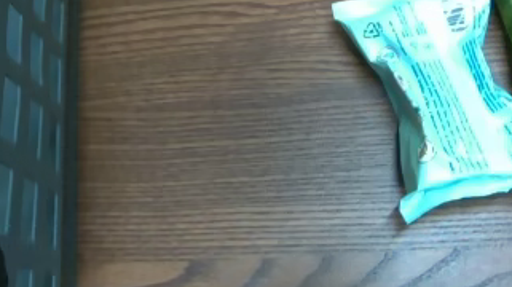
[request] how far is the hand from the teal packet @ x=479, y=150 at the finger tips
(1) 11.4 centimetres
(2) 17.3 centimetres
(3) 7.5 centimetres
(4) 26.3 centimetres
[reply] (2)
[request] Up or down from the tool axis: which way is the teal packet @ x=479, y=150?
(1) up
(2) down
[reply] (2)
